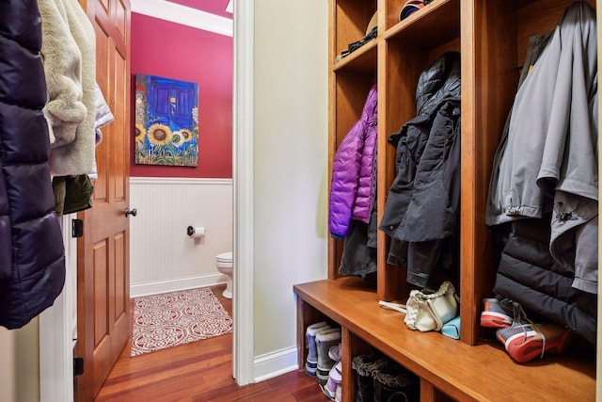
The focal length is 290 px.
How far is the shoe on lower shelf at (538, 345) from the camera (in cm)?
90.5
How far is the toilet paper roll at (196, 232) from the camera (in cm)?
295.5
